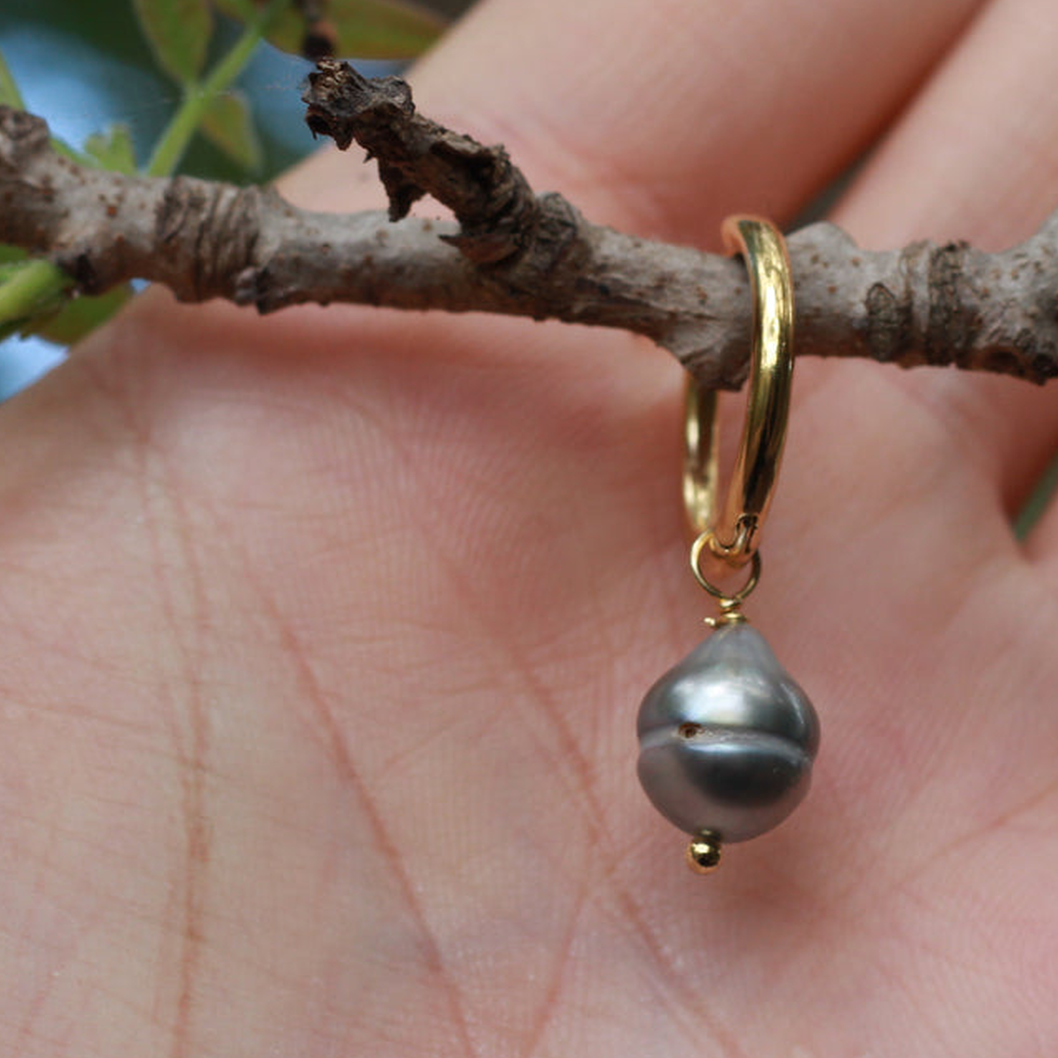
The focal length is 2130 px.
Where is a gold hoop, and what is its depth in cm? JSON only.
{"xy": [754, 409], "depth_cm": 9.9}
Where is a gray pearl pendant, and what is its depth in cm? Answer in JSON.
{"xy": [724, 742], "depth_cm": 9.3}
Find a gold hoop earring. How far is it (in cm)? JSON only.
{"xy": [732, 676], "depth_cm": 9.6}
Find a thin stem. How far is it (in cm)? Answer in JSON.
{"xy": [222, 73], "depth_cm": 10.8}
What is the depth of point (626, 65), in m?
0.115
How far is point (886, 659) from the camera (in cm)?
10.8
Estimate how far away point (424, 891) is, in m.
0.098
